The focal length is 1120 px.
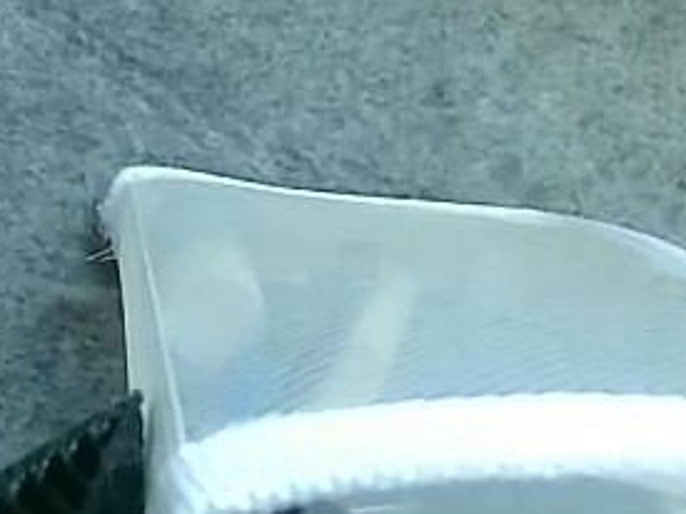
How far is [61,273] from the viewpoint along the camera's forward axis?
29.4 cm

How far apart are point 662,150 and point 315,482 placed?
0.241 meters

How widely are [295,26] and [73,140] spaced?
0.070 metres

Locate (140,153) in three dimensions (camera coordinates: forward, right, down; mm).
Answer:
(302, -55, -28)

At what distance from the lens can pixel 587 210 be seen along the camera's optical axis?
32.3 centimetres

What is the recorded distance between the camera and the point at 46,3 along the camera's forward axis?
11.95 inches

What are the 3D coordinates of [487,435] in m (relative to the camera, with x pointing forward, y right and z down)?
(0.114, 0.014, 0.018)

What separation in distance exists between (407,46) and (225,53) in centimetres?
5.1

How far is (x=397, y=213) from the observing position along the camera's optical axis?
305 mm

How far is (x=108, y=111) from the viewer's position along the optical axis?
0.302 metres

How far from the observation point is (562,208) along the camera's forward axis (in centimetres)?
32.1

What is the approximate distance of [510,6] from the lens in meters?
0.327

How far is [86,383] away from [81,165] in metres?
0.059

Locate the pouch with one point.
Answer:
(507, 320)

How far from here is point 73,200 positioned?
297 mm
